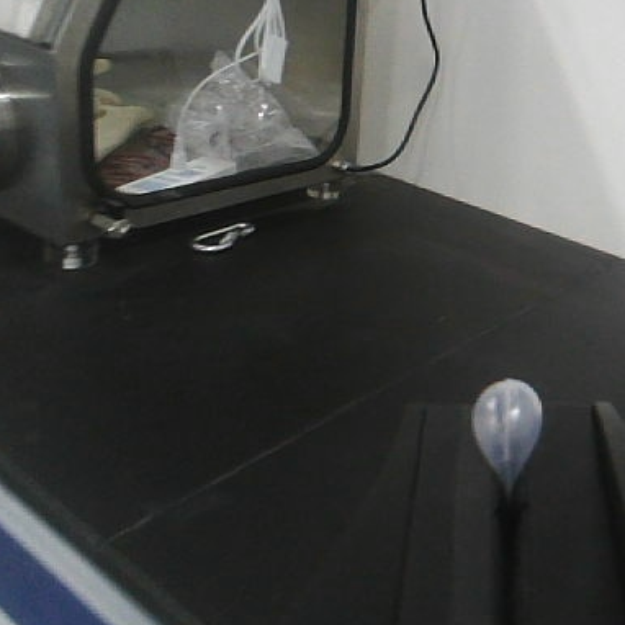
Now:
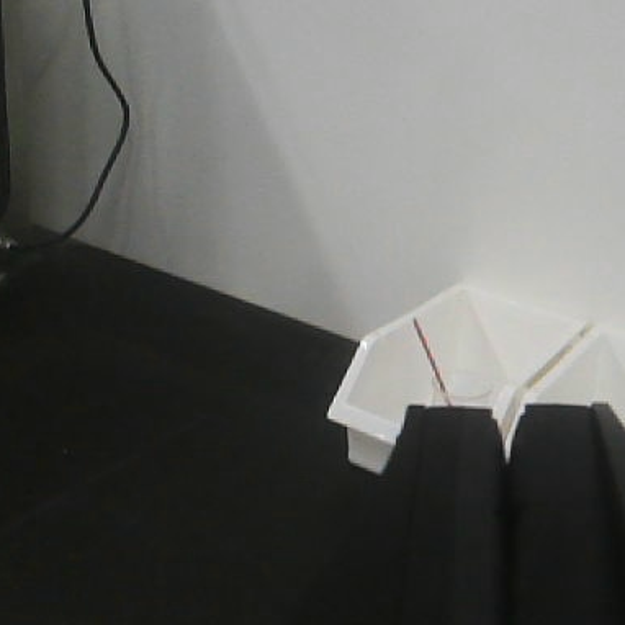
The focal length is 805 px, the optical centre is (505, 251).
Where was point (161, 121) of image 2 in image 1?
[463, 65]
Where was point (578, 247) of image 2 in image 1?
out of view
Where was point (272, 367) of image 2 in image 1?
[570, 276]
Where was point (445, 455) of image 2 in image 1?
on the gripper
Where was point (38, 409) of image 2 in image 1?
[407, 293]
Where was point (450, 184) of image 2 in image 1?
out of view
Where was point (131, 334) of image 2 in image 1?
[448, 244]
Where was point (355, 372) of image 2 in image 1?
out of view
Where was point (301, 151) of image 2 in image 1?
[595, 89]
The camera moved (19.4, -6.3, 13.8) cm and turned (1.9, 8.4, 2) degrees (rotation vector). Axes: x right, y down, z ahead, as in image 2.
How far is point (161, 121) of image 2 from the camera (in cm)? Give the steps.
Same point in image 1: (463, 65)
Lens distortion: small
Without the rotation = (463, 65) rotated by (-1.9, -8.4, -2) degrees = (337, 93)
Shift in x = 337 - 161 = 176 px
Pixels from centre = 337 - 505 = -168 px
Depth = (focal length * move right - pixels from centre * move ahead) / shift = (805 * 19.4 - (-168) * 13.8) / 176 = (15617 - (-2318.4)) / 176 = 17935.4 / 176 = 101.9 cm
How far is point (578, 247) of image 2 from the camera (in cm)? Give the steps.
Same point in image 1: out of view, so can't triangulate
Depth by eye ~ 83.7 cm
